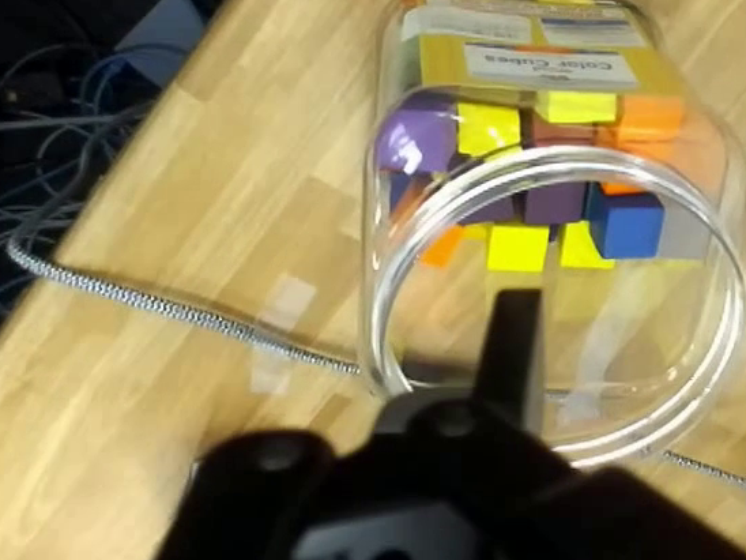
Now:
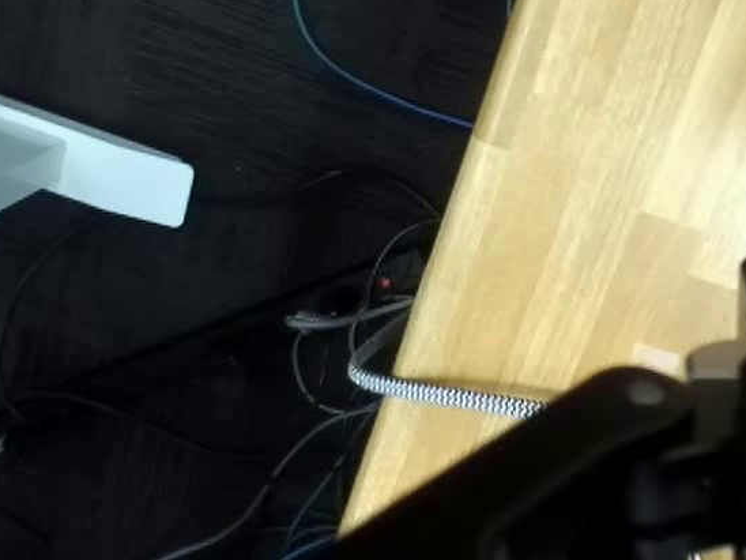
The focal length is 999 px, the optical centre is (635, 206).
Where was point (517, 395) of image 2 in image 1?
[169, 298]
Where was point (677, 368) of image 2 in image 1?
[311, 297]
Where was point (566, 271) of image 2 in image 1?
[235, 207]
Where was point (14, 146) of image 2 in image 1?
out of view
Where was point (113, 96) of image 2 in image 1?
out of view
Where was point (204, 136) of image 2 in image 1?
out of view
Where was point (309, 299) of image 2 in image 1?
out of view
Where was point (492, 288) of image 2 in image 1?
[165, 207]
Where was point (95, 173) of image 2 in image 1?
out of view
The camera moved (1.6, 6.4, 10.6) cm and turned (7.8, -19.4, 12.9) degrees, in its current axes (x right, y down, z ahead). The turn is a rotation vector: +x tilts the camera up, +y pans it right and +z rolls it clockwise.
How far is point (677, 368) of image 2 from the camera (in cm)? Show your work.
Same point in image 1: (311, 297)
Lens distortion: small
Without the rotation = (311, 297) rotated by (-7.8, 19.4, -12.9) degrees = (697, 461)
Shift in y = 461 - 368 = 93 px
Pixels from centre = 461 - 206 = 255 px
Depth = (focal length * move down - pixels from centre * move ahead) / shift = (999 * 6.4 - 255 * 10.6) / 93 = (6393.6 - 2703) / 93 = 3690.6 / 93 = 39.7 cm
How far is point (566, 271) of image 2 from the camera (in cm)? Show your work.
Same point in image 1: (235, 207)
Lens distortion: small
Without the rotation = (235, 207) rotated by (-7.8, 19.4, -12.9) degrees = (612, 387)
Shift in y = 387 - 271 = 116 px
Pixels from centre = 387 - 206 = 181 px
Depth = (focal length * move down - pixels from centre * move ahead) / shift = (999 * 6.4 - 181 * 10.6) / 116 = (6393.6 - 1918.6) / 116 = 4475 / 116 = 38.6 cm
